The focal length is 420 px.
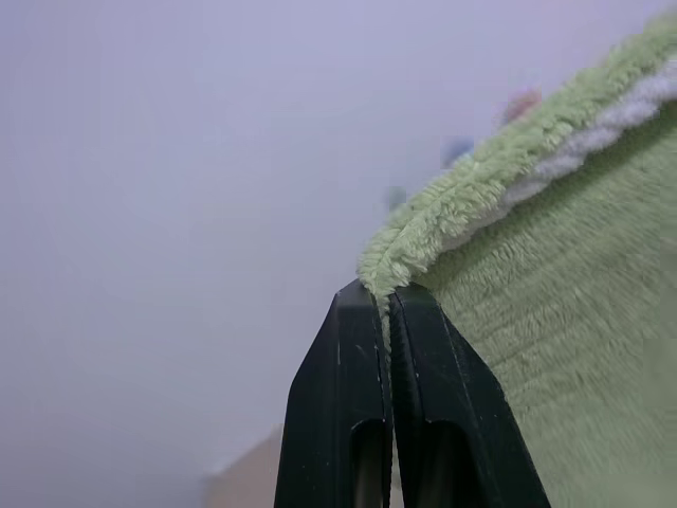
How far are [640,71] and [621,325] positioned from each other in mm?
60

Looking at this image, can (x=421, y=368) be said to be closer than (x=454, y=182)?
Yes

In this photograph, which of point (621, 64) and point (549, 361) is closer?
point (621, 64)

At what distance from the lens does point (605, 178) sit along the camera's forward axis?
0.100 m

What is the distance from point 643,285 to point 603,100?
0.047 meters

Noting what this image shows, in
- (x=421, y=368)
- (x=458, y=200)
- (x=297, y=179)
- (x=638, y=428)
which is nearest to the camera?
(x=421, y=368)

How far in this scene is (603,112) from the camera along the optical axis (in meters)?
0.087

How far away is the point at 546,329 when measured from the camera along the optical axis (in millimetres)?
105

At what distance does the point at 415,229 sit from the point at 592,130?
4.4 centimetres

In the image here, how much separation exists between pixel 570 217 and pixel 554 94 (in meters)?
0.030

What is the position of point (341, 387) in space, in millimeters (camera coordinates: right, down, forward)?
(0, 20, 64)

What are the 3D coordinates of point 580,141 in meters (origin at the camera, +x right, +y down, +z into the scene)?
(0.052, -0.025, 0.089)

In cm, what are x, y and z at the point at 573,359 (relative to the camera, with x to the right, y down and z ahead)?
(6.2, 2.7, 10.8)

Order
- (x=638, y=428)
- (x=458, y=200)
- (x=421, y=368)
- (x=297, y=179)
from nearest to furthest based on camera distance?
(x=421, y=368) → (x=458, y=200) → (x=638, y=428) → (x=297, y=179)

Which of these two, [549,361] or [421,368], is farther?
[549,361]

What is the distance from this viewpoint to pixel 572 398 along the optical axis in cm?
11.5

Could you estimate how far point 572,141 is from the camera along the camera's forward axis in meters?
0.089

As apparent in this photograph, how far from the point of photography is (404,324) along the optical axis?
0.077 meters

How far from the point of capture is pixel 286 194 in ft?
1.767

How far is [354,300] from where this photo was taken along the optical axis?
82 mm

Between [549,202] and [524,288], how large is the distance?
0.022 meters

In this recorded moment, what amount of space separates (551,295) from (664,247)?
2.8 centimetres

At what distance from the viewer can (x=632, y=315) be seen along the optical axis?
4.04 inches
